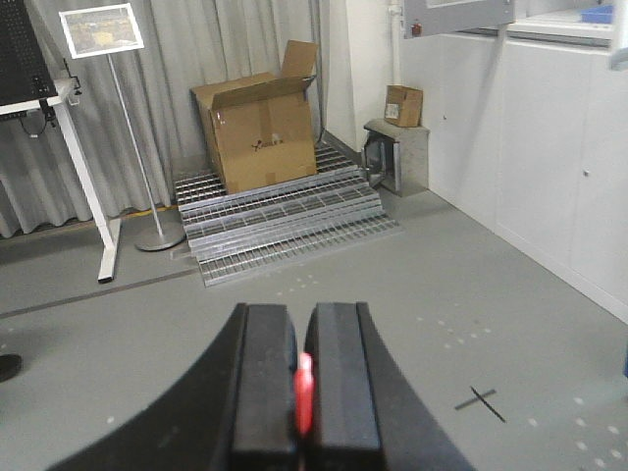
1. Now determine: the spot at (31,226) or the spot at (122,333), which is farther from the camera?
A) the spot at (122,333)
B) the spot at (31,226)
B
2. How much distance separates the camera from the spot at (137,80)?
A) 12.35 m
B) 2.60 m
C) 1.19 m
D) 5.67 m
B
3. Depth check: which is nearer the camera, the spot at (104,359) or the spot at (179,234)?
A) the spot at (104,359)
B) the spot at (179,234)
A
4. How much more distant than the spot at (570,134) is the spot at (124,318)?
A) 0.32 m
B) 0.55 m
A
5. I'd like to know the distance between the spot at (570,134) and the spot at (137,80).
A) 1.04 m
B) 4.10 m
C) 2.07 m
C
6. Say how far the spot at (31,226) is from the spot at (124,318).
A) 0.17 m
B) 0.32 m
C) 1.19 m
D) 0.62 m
C
